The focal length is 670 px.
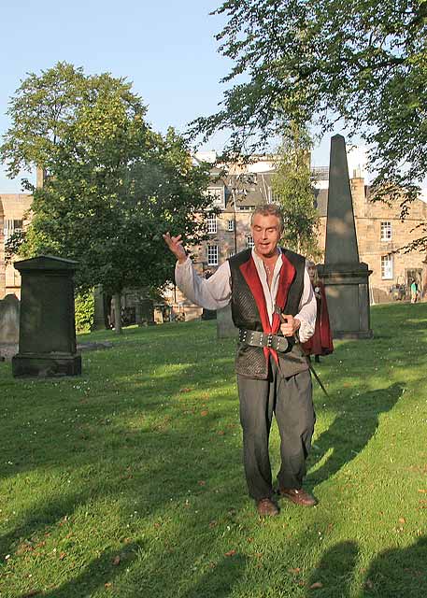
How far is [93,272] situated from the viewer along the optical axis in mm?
27375

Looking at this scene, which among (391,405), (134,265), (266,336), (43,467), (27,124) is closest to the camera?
(266,336)

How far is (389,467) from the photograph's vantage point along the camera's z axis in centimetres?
571

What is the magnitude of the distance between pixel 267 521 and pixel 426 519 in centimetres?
107

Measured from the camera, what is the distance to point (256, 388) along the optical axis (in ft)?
15.6

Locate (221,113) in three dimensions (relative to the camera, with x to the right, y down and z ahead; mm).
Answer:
(205, -4523, 16422)

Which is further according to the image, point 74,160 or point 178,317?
point 178,317

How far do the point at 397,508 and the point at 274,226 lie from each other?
7.12ft

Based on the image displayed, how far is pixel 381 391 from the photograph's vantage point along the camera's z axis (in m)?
9.05

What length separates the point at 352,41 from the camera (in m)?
15.5

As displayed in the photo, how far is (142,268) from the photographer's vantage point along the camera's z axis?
93.5ft

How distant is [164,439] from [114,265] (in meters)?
21.2

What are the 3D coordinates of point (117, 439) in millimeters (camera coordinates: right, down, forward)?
(-979, 1431, 6852)

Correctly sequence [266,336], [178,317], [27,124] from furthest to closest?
[178,317] > [27,124] > [266,336]

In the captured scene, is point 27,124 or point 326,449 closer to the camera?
point 326,449

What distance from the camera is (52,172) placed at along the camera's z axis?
3036 centimetres

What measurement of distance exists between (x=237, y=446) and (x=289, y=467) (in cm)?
174

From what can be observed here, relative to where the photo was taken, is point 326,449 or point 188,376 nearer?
point 326,449

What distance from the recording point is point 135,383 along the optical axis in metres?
10.4

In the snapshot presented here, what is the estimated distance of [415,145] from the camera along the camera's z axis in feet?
50.7

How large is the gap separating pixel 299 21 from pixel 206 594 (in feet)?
49.1

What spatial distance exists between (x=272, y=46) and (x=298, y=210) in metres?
31.8

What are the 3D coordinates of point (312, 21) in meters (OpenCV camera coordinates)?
(2.26, -6.31, 15.34)
